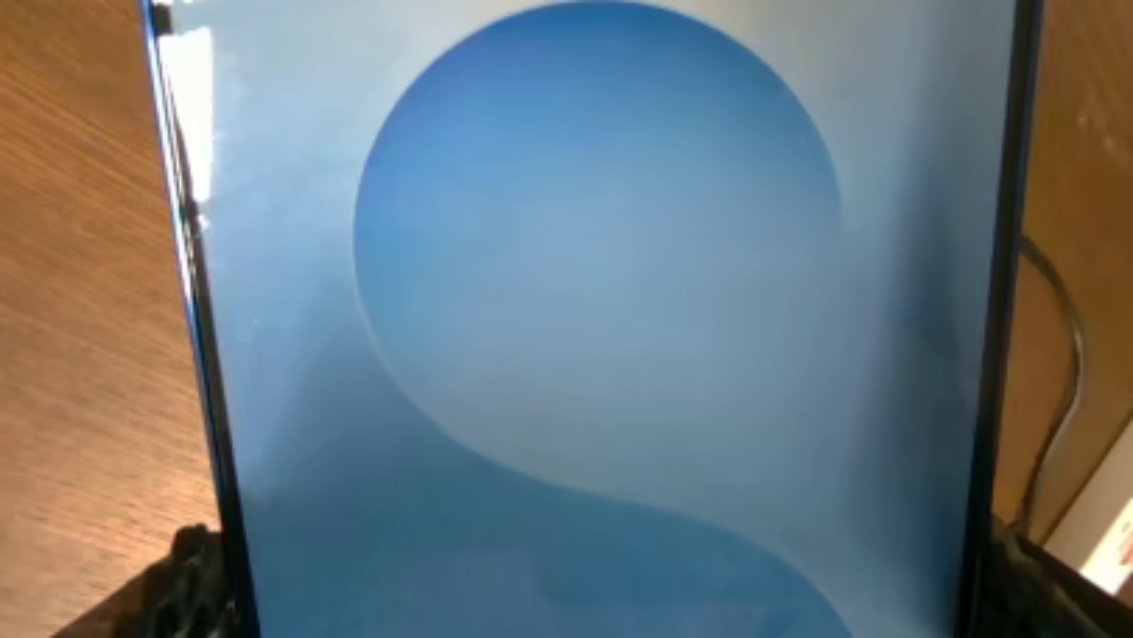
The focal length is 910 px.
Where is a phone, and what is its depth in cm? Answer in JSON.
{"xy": [597, 9], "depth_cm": 7.6}
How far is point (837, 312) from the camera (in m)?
0.084
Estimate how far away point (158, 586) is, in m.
0.079
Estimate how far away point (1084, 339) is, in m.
0.447
